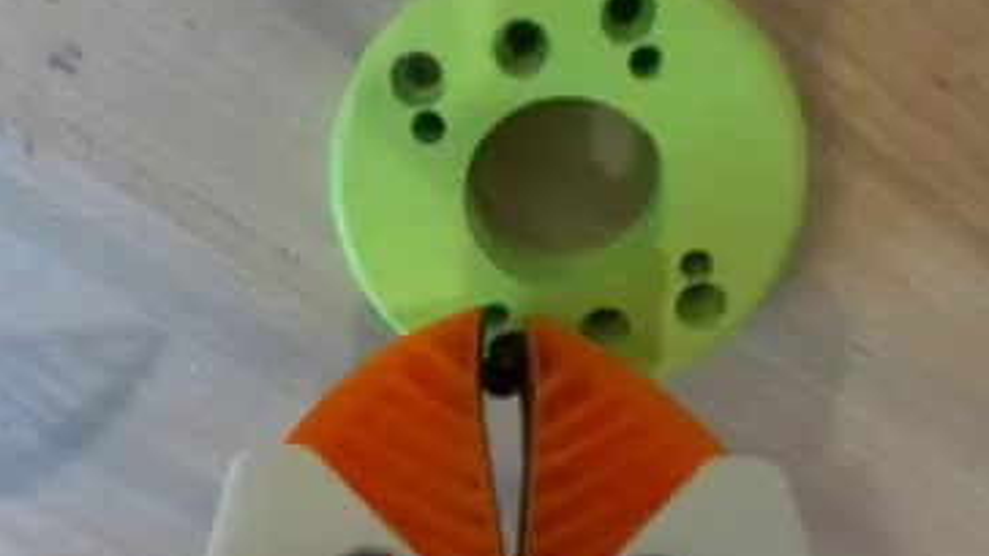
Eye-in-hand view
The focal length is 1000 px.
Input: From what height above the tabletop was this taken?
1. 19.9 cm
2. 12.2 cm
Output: 1
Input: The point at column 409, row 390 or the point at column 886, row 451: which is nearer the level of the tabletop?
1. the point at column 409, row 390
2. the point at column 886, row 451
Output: 2
